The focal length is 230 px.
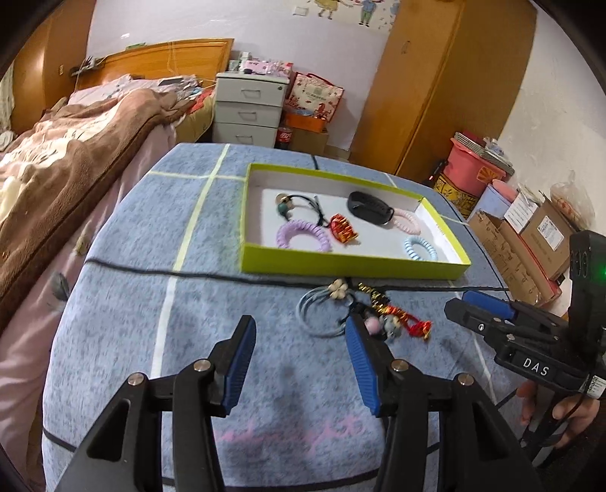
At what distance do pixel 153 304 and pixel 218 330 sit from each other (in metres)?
0.056

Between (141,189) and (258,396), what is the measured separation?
10.71 inches

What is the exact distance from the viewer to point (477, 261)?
31.1 cm

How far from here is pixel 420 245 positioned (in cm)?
28.9

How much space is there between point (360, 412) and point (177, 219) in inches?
9.50

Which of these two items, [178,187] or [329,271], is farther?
[178,187]

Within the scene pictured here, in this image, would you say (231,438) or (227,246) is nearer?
(231,438)

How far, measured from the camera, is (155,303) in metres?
0.153

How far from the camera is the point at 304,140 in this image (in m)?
1.473

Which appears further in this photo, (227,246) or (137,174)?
(137,174)

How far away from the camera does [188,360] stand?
5.29 inches

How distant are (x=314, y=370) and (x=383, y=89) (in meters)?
1.628

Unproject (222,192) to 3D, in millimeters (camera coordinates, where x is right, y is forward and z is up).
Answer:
(-94, 266, 84)

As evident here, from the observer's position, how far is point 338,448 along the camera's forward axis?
11.2cm

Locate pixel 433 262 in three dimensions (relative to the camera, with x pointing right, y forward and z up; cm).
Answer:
(14.3, 21.9, -0.2)

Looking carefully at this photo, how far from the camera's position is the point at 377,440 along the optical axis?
118mm

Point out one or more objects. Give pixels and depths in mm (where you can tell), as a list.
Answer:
- black cord (189, 273)
- purple coil band (303, 235)
- black beaded tie (299, 204)
- wooden wardrobe (447, 83)
- black wristband (369, 207): 280 mm
- red-gold charm (343, 228): 248 mm

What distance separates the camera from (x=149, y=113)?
1.667 feet
